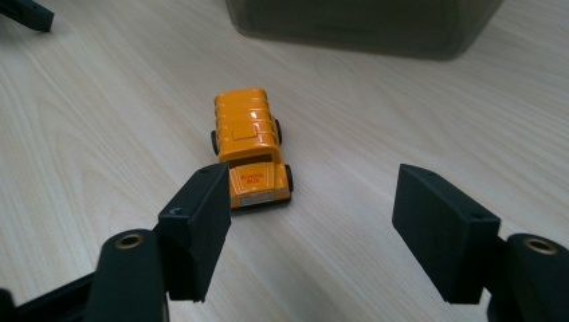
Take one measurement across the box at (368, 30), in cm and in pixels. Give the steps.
Physical span ≈ 18.8 cm
Edge pixels: (236, 30), (482, 30)
Span in pixels = 482 - 236 = 246 px
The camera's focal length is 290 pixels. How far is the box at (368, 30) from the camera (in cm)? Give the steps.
Distance from the camera = focal length × physical span / span in pixels = 290 × 18.8 / 246 = 22.2 cm
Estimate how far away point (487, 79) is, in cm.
21.4
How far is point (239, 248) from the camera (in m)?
0.152
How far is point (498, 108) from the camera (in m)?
0.200
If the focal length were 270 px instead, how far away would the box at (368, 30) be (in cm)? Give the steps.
Distance from the camera = focal length × physical span / span in pixels = 270 × 18.8 / 246 = 20.6 cm
